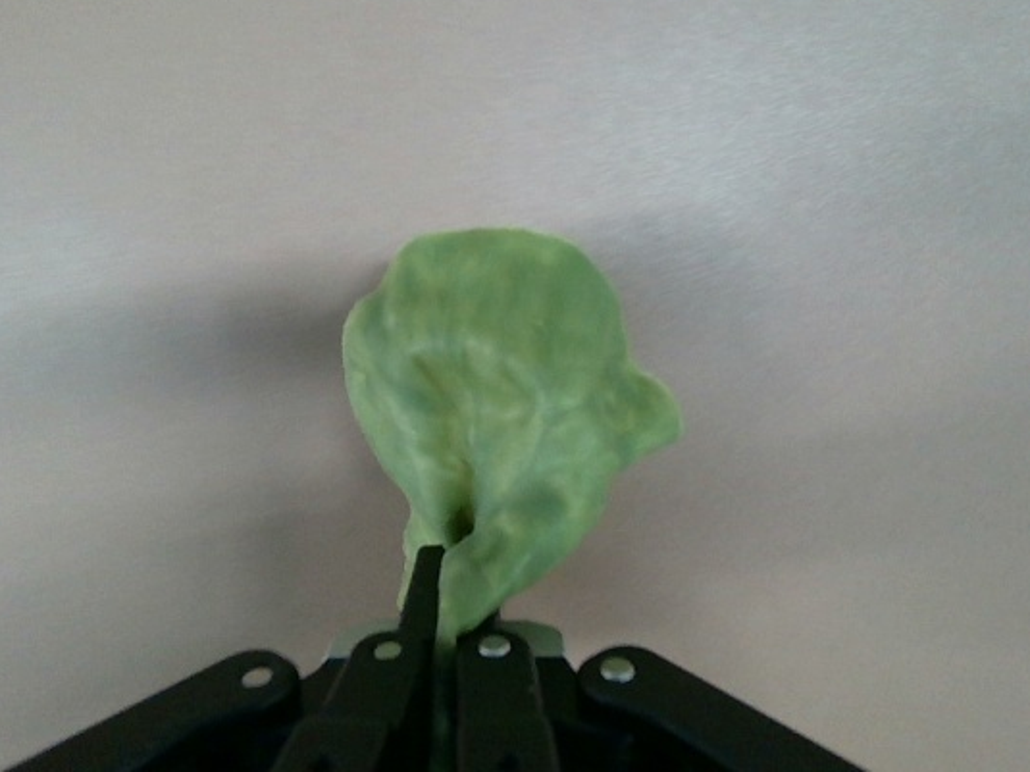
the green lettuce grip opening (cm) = 6.1
